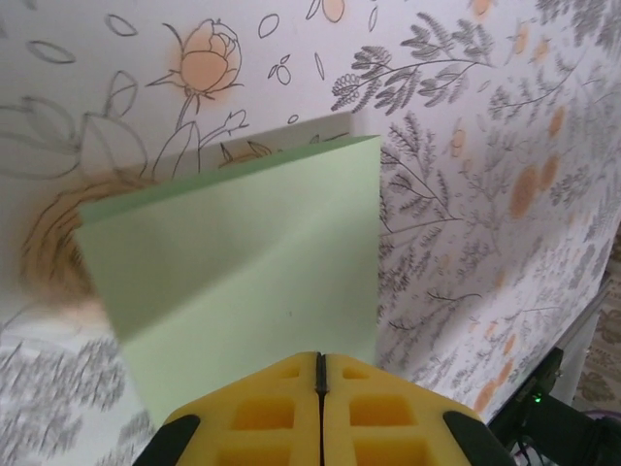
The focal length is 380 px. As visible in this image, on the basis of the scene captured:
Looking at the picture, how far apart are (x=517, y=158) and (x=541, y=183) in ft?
0.191

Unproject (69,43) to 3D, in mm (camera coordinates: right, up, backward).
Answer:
(-52, 40, -79)

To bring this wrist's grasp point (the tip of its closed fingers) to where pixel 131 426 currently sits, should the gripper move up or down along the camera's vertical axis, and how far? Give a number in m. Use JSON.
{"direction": "down", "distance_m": 0.026}

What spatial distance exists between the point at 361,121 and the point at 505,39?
0.352 feet

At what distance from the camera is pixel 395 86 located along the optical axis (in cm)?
14.7

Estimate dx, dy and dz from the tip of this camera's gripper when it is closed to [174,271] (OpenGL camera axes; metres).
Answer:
(-0.038, 0.024, -0.005)

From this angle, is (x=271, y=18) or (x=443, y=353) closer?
(x=271, y=18)

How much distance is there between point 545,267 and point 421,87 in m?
0.277

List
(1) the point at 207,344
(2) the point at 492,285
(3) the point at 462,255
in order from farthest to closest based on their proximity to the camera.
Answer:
(2) the point at 492,285 > (3) the point at 462,255 > (1) the point at 207,344

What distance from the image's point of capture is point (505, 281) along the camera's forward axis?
0.957ft

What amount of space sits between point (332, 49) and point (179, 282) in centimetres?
8.8

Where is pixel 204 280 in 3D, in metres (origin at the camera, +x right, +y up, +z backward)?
(-0.031, -0.013, -0.106)

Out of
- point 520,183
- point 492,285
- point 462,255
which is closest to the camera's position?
point 462,255

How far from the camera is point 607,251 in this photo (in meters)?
0.523

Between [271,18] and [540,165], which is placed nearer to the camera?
[271,18]

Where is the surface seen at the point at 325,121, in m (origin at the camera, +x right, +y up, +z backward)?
(0.004, 0.039, -0.130)

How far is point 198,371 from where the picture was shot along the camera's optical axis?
0.115m

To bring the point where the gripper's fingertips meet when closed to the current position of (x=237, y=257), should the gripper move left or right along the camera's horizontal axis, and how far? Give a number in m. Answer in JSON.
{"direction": "left", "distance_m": 0.024}

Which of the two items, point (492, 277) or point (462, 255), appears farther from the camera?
point (492, 277)

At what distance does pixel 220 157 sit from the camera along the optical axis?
10.9cm

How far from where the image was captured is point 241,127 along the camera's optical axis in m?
0.111

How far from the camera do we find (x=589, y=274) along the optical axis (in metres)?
0.492

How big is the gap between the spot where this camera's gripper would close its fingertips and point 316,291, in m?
0.049

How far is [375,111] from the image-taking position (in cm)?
14.5

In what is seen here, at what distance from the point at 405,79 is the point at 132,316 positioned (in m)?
0.129

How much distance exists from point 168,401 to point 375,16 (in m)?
0.143

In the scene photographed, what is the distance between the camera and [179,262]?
9.9cm
